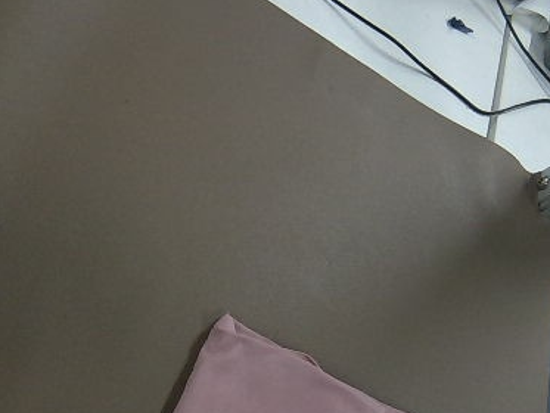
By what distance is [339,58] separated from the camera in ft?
1.35

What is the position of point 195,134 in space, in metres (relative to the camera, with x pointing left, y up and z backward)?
(0.039, 0.035, -0.339)

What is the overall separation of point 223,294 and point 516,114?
44.9 centimetres

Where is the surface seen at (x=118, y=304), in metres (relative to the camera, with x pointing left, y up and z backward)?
(0.065, -0.041, -0.284)

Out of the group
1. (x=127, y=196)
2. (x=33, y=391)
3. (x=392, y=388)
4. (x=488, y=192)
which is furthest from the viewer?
(x=488, y=192)

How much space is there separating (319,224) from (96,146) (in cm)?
11.7

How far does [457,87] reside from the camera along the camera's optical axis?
2.076ft

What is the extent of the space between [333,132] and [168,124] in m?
0.10

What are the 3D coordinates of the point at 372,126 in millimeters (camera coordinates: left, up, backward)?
(-57, 47, -401)

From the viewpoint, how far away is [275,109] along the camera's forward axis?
371 millimetres

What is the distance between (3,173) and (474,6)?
0.55 meters

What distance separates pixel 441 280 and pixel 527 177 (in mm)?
117

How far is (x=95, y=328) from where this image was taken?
0.28 metres

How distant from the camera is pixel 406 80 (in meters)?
0.60

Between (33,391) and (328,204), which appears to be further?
(328,204)

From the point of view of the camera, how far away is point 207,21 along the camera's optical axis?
0.38m

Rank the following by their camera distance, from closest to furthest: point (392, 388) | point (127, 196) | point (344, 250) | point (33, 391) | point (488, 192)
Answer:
point (33, 391) → point (127, 196) → point (392, 388) → point (344, 250) → point (488, 192)

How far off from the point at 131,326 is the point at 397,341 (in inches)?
5.37

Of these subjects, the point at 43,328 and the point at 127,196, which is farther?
the point at 127,196

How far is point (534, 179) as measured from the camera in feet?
1.46

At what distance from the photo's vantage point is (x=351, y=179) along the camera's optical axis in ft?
1.23

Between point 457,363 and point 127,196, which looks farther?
point 457,363

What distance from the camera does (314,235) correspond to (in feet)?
1.14
